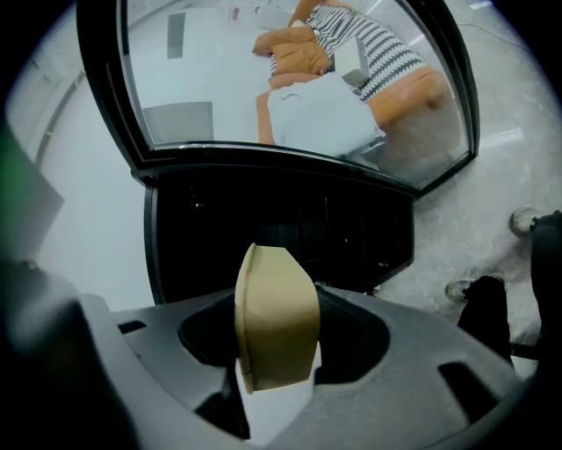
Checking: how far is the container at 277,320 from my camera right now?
6.4cm
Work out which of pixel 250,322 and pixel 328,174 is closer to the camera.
Pixel 250,322
